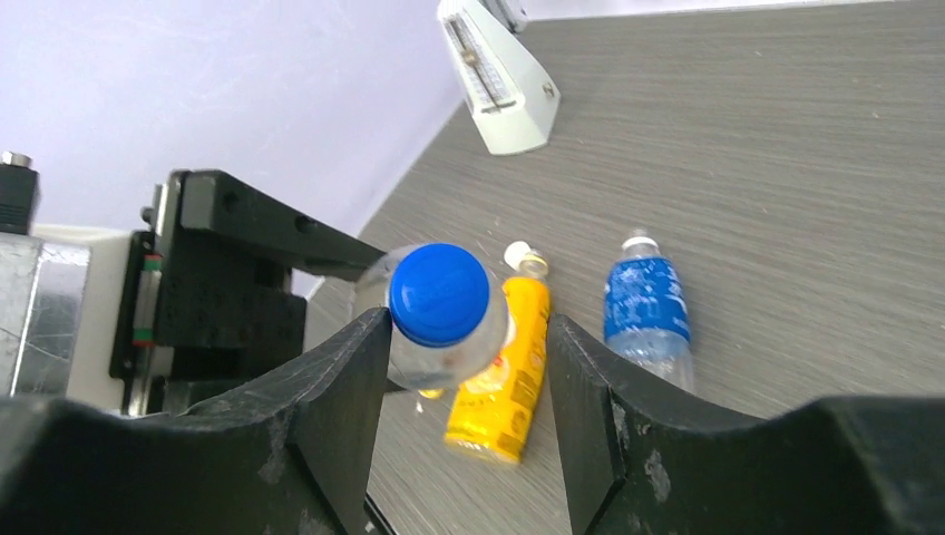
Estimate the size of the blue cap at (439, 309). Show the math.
True size ≈ 3.1 cm
Endpoints: (439, 243), (439, 346)
Size in the image = 346 − 243 = 103 px
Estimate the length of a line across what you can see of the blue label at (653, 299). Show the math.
True size ≈ 6.0 cm
Endpoints: (605, 299), (683, 299)
Size in the image = 683 − 605 = 78 px
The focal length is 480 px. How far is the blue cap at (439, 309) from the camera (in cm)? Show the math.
Depth = focal length × true size ÷ size in the image = 480 × 3.1 ÷ 103 = 14.4 cm
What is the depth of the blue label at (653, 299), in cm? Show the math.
Depth = focal length × true size ÷ size in the image = 480 × 6.0 ÷ 78 = 36.9 cm
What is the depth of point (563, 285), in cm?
50.6
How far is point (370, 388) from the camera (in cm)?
12.2
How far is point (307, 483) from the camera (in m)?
0.08
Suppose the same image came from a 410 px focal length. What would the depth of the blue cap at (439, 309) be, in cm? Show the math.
Depth = focal length × true size ÷ size in the image = 410 × 3.1 ÷ 103 = 12.3 cm
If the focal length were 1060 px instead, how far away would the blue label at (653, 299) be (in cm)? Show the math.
Depth = focal length × true size ÷ size in the image = 1060 × 6.0 ÷ 78 = 81.5 cm
